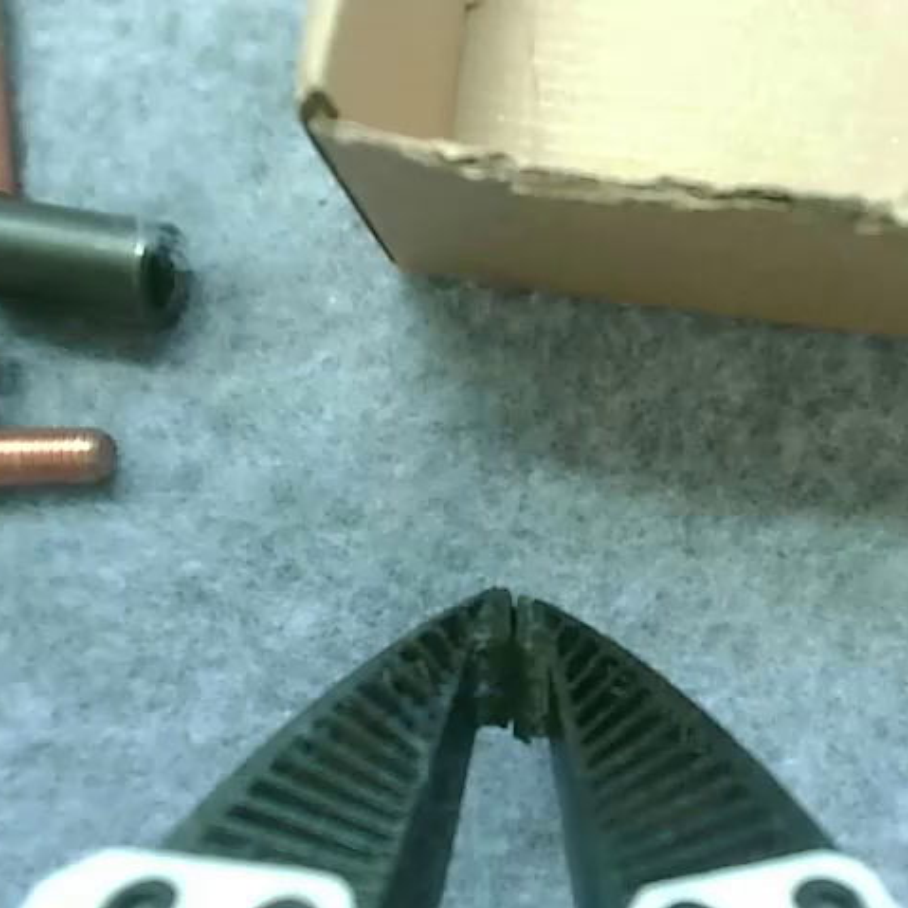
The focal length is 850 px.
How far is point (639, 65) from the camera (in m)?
0.151
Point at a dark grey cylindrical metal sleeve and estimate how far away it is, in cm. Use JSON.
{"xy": [21, 254], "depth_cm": 13.3}
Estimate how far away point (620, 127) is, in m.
0.150
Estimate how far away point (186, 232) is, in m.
0.148
